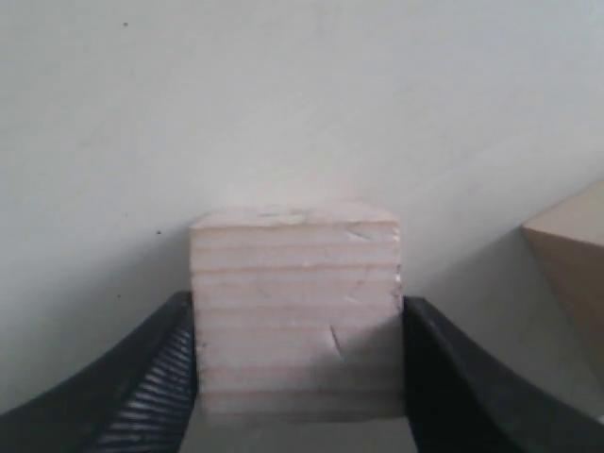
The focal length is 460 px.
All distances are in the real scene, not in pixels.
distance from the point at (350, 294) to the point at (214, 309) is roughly 31 mm
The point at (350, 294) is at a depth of 107 mm.
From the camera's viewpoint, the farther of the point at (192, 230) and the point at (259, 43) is the point at (259, 43).
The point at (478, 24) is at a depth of 155 mm.
